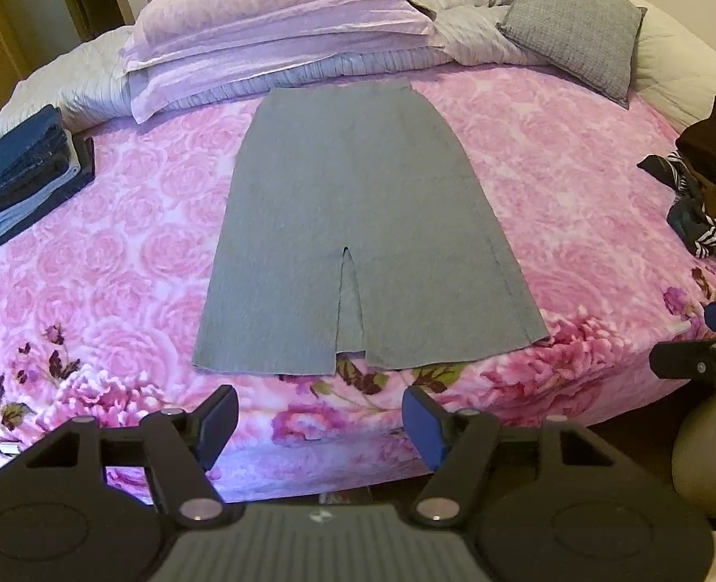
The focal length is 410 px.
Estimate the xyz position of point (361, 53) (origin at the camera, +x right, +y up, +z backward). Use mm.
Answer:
(17, 524, -792)

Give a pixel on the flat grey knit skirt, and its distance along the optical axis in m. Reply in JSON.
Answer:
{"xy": [360, 233], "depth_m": 0.576}

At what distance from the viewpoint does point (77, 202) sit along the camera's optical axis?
66.4cm

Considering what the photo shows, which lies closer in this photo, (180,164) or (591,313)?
(591,313)

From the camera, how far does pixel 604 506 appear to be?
0.056 metres

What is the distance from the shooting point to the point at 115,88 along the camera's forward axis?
70.6 cm

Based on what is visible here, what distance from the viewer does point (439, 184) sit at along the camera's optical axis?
0.634 metres

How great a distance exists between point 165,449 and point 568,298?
554 mm

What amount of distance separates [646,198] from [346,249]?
594 mm

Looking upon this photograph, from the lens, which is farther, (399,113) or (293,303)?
(399,113)

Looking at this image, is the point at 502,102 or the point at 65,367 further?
the point at 502,102

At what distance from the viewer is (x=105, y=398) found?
17.32 inches

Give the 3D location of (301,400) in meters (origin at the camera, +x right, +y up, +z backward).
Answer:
(-0.063, -0.124, -0.447)

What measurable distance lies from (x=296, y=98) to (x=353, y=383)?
627mm

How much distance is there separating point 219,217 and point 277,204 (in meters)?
0.095

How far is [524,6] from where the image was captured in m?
0.787

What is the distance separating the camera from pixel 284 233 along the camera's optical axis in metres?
0.586

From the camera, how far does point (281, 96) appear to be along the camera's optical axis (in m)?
0.803
